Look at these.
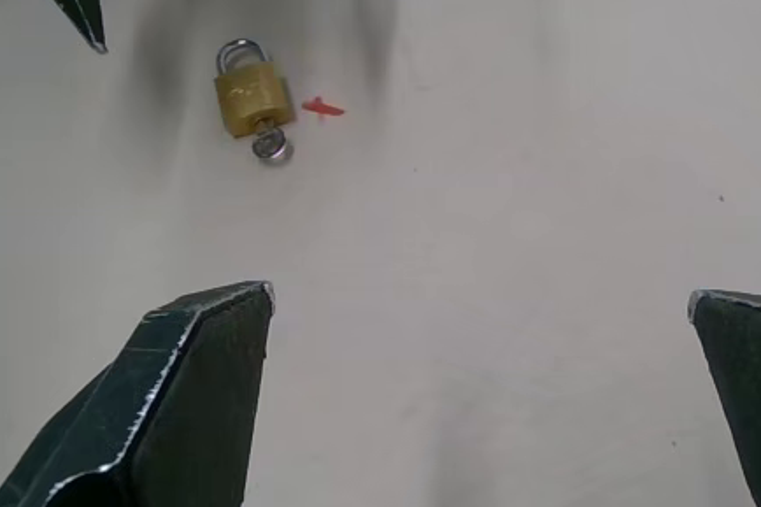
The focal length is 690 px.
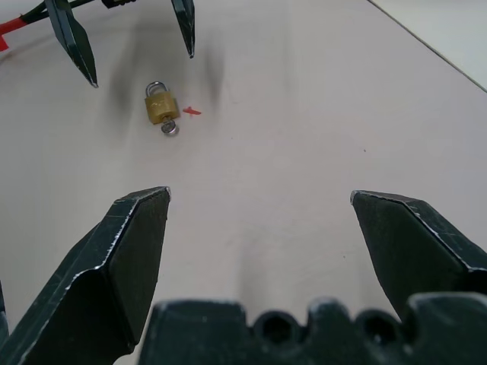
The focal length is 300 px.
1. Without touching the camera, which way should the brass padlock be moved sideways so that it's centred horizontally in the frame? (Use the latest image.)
right
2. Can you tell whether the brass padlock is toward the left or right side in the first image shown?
left
